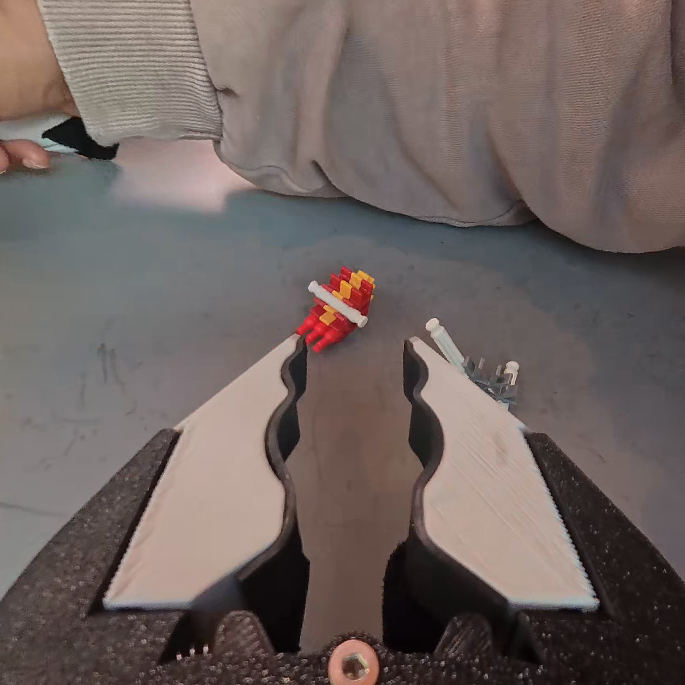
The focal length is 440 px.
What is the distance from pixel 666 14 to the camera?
0.189 m

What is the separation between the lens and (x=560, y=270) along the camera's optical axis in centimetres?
26.8

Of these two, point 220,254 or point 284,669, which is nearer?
point 284,669

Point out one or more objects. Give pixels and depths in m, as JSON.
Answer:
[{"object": "table", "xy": [64, 375], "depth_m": 0.194}]

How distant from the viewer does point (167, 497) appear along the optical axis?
0.078 m

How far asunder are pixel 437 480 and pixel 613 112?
20.9 cm

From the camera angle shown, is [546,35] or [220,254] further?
[220,254]

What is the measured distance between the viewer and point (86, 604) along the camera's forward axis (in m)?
0.060

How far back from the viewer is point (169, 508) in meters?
0.075

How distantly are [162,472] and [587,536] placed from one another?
7.7 centimetres

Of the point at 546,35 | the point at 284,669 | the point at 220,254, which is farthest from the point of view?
the point at 220,254

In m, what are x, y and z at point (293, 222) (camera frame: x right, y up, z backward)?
(-0.028, 0.068, -0.271)

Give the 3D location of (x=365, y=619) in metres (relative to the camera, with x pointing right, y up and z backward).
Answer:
(0.008, -0.098, -0.143)

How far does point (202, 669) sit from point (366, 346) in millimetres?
176

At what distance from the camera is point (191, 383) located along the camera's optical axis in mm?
197

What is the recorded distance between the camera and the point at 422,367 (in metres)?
0.119

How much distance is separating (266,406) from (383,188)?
0.626 feet

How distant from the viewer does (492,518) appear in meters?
0.072
